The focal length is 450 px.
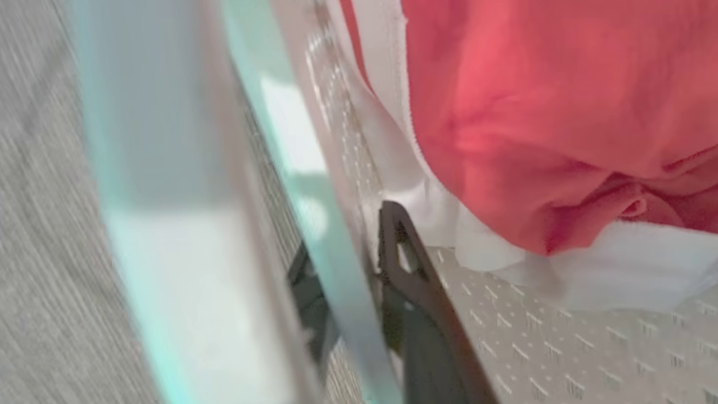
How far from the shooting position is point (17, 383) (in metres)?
0.279

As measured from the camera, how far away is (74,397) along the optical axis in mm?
286

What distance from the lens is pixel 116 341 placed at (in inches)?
10.80

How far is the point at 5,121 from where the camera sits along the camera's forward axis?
0.222 meters

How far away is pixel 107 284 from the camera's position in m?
0.260

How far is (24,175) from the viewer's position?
233 mm

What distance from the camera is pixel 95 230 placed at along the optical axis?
248 millimetres

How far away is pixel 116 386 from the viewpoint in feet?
0.939

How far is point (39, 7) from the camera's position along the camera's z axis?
203 millimetres
